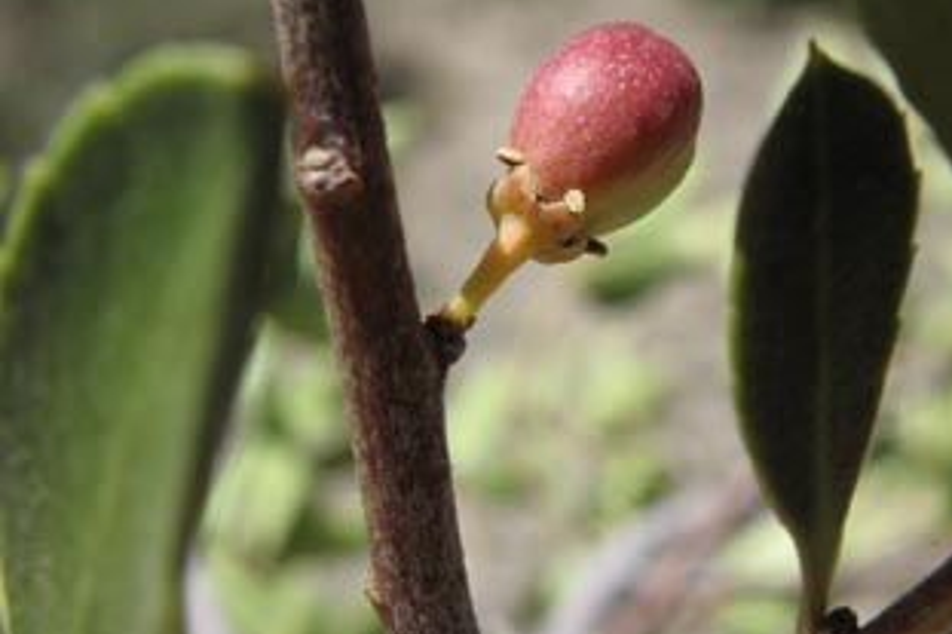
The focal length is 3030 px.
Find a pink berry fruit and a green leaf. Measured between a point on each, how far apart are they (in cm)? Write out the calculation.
Pink berry fruit: at (586, 151), depth ~ 8.6 cm
Green leaf: at (821, 304), depth ~ 8.8 cm
Offset across the image ~ 0.8 cm
Depth offset = 8.8 - 8.6 = 0.2 cm
Distance = sqrt(offset across the image**2 + depth offset**2) = sqrt(0.8**2 + 0.2**2) = 0.8 cm
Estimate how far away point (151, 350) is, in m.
0.080
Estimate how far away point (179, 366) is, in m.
0.079
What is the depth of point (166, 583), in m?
0.083
